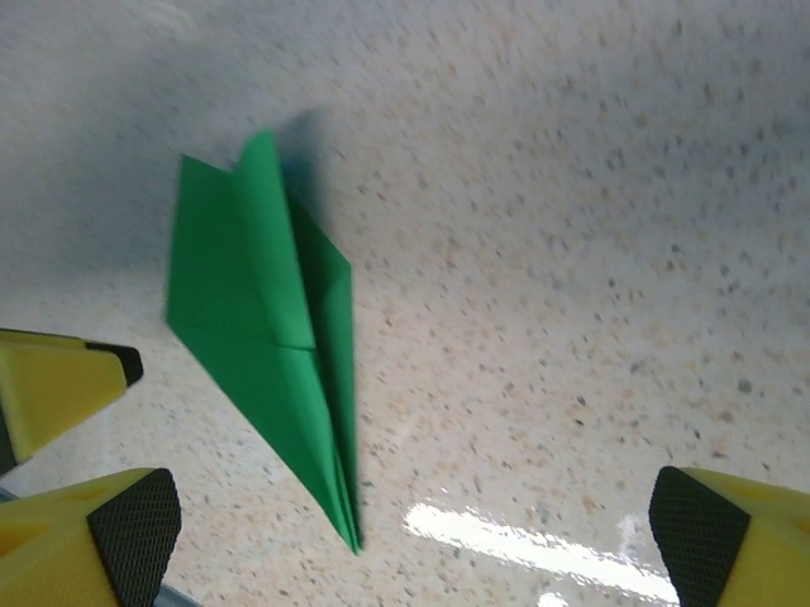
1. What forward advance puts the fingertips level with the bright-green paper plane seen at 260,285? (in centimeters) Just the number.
14.5
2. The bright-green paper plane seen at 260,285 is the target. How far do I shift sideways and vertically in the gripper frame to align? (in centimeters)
7.1 to the left, 2.1 down
